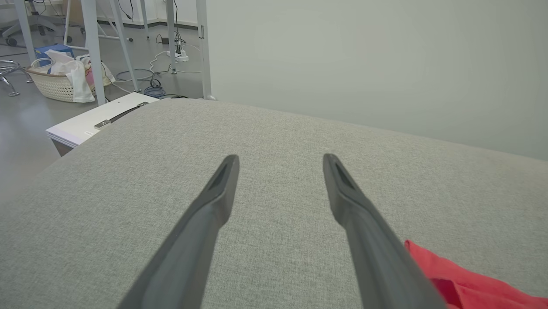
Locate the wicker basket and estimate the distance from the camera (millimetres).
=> column 59, row 84, 1004 mm
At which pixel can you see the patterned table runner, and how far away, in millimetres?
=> I don't see a patterned table runner.
